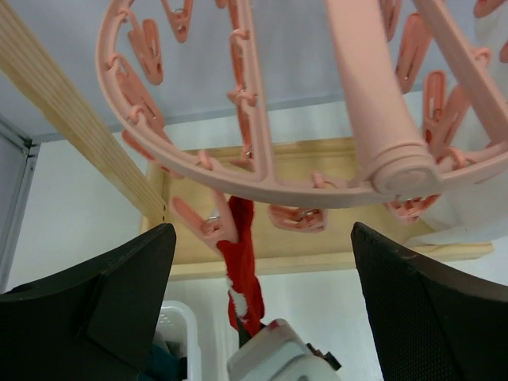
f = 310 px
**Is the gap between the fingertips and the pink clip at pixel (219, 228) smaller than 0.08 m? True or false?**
True.

